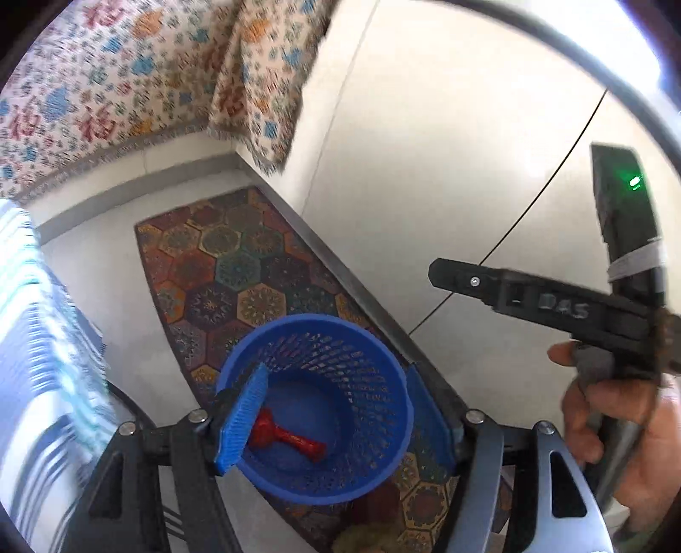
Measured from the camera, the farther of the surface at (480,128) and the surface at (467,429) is the surface at (480,128).
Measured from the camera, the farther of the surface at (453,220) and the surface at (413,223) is the surface at (413,223).
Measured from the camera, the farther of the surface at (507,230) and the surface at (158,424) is the surface at (158,424).
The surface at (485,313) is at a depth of 40.0 cm.
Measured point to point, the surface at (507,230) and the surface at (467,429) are 35.6 cm apart.
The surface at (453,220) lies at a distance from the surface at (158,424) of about 67.1 cm.
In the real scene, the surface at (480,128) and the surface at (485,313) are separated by 30.5 cm, point to point.
